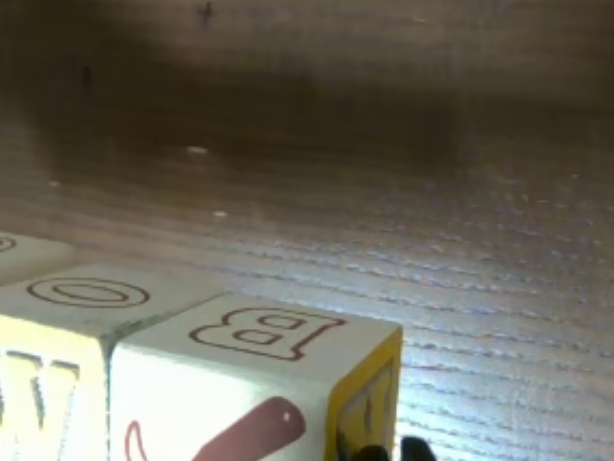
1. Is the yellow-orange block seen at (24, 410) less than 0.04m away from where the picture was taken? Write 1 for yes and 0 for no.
0
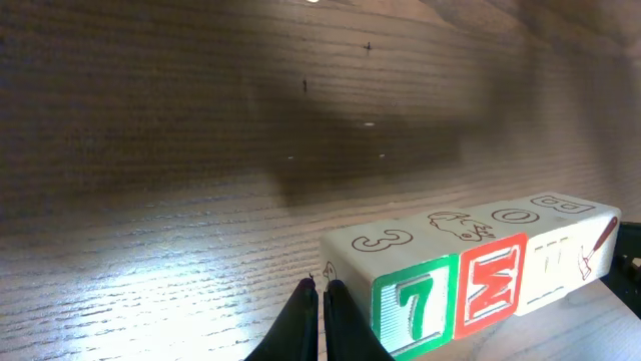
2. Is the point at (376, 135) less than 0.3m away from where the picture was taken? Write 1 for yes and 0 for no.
1
